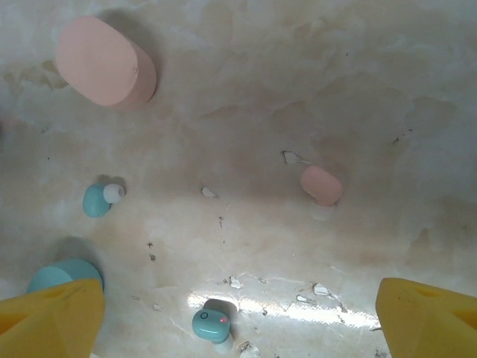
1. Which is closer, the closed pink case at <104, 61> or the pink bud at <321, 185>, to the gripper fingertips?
the pink bud
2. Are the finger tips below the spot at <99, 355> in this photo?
no
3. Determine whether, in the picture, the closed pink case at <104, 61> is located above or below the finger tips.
above
